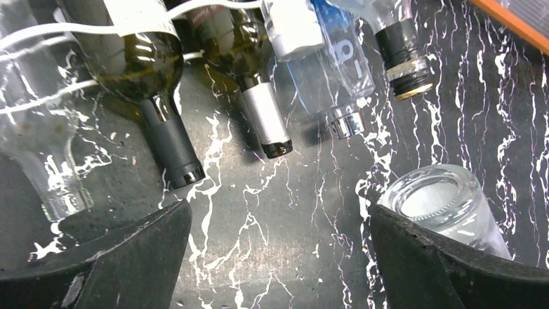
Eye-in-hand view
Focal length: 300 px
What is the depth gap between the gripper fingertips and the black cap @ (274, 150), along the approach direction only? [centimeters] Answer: 11.4
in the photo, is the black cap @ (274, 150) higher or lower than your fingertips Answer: higher
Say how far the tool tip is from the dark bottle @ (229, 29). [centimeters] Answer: 18.0
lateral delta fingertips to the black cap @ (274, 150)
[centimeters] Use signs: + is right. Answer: -0.5
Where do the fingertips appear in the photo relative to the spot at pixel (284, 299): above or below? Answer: above
